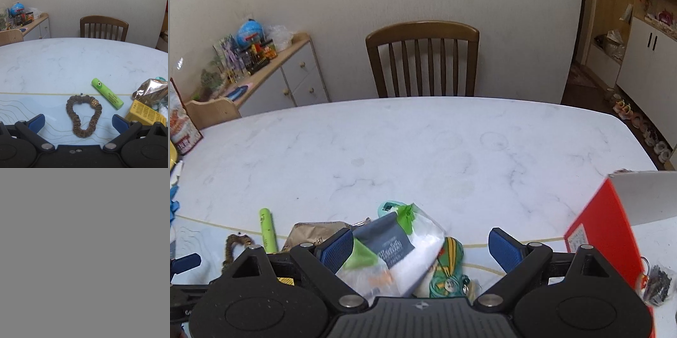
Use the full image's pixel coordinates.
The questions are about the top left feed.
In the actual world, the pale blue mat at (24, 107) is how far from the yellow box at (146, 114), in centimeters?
Approx. 22.4 cm

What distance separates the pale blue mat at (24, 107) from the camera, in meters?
Approx. 0.186 m

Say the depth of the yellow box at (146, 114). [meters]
Approx. 0.152 m

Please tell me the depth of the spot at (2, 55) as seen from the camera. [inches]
Approx. 13.4 in

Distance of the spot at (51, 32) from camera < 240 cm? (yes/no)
Yes

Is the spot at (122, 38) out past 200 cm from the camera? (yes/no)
No

